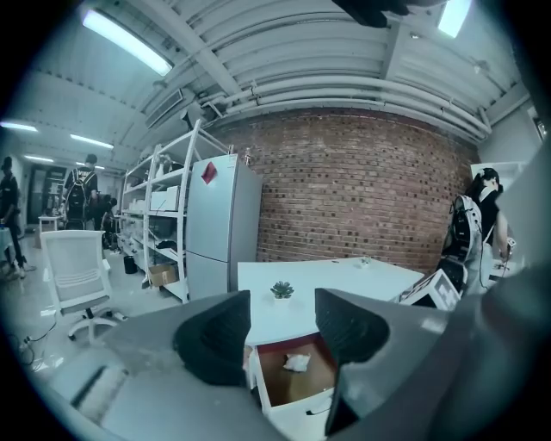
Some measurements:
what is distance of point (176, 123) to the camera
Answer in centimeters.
~149.2 centimeters

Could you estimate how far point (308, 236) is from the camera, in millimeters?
~1284 millimeters

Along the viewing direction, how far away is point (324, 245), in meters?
~1.238 meters

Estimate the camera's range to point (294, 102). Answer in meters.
~1.161 meters

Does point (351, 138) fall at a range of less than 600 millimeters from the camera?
no

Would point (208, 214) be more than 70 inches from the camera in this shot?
no

